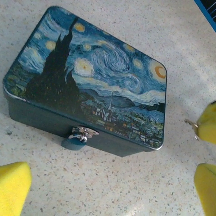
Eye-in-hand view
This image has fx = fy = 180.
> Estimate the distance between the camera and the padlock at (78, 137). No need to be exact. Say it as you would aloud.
Seven inches.
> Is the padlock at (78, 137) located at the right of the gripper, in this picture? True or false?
False.
